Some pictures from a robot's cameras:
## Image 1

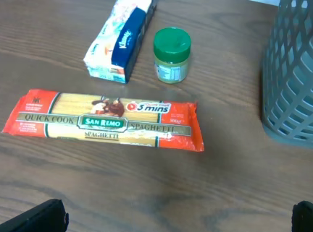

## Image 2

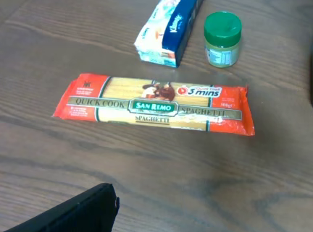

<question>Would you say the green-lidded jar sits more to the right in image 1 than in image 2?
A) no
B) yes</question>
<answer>A</answer>
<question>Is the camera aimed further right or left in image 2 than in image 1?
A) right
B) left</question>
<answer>B</answer>
